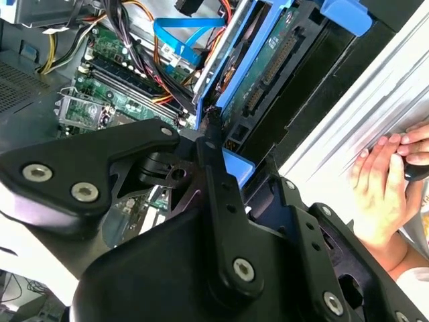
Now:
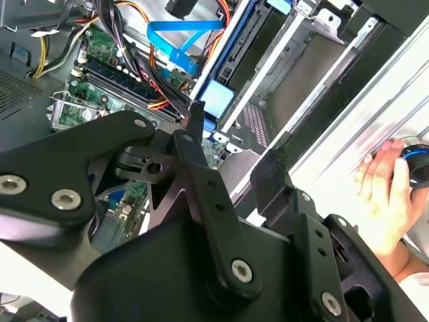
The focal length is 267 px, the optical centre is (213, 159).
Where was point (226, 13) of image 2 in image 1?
[228, 11]
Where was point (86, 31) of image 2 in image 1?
[93, 29]
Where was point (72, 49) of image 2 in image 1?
[79, 47]
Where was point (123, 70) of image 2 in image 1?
[128, 66]
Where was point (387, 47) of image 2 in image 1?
[378, 42]
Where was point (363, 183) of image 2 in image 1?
[360, 177]
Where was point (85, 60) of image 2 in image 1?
[92, 57]
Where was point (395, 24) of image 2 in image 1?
[384, 20]
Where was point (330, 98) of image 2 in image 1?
[325, 90]
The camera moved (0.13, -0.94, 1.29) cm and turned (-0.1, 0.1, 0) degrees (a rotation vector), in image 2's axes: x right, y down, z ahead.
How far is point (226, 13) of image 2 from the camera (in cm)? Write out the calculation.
Same point in image 1: (228, 11)
Lens distortion: small
With the camera's turn undone = (228, 11) rotated by (0.1, -0.1, 0) degrees = (228, 10)
Parallax in y = 10 - 13 = -3 px, too small to triangulate
Depth ≈ 24.1 cm
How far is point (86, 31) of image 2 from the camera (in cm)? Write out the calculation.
Same point in image 1: (93, 29)
Lens distortion: small
With the camera's turn undone = (93, 29) rotated by (0.1, -0.1, 0) degrees = (92, 28)
Parallax in x = 92 - 86 = 6 px, too small to triangulate
Depth ≈ 32.3 cm
